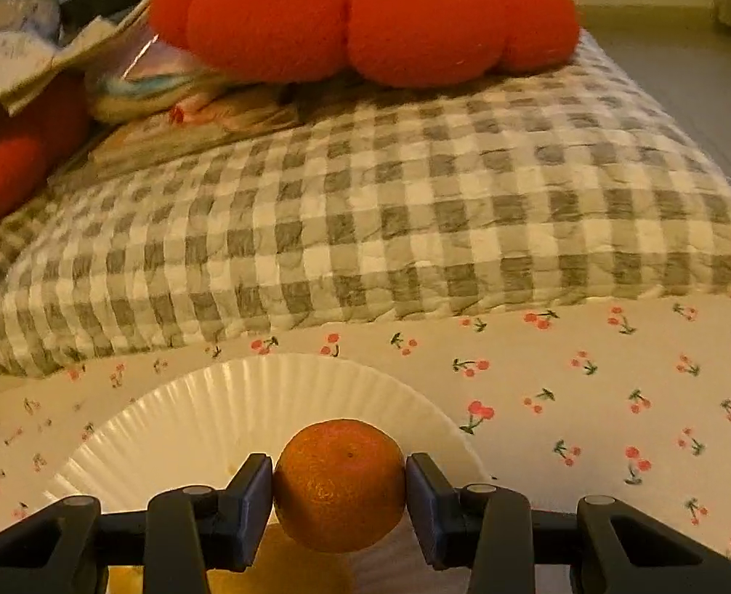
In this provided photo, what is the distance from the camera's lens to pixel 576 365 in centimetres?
24.5

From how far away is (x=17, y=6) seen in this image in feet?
2.318

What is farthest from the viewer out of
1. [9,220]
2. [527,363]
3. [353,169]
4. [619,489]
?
[9,220]

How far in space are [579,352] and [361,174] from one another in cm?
15.6

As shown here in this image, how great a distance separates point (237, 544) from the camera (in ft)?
0.298

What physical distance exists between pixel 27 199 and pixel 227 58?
1.021 ft

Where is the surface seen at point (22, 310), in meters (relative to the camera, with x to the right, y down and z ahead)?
(-0.247, 0.005, 0.334)

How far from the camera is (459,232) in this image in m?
0.281

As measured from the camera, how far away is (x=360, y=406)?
0.215 metres

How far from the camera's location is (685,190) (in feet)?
0.847

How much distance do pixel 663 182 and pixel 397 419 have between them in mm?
198

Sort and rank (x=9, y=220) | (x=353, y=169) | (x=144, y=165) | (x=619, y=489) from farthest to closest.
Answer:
1. (x=9, y=220)
2. (x=144, y=165)
3. (x=353, y=169)
4. (x=619, y=489)

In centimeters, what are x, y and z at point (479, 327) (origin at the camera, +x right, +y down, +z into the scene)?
(5.9, 1.5, 27.7)

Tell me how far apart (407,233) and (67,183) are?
0.322 meters

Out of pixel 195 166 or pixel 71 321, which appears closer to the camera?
pixel 71 321

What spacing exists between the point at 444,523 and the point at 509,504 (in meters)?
0.014

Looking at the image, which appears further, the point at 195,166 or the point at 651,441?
the point at 195,166

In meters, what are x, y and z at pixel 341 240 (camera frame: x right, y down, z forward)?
(-0.013, -0.031, 0.295)

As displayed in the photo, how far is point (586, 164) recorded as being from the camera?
0.275 m

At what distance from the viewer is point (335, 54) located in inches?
13.42

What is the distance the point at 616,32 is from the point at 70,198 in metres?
2.030

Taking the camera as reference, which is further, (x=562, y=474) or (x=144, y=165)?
(x=144, y=165)

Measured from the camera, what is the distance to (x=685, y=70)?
55.00 inches
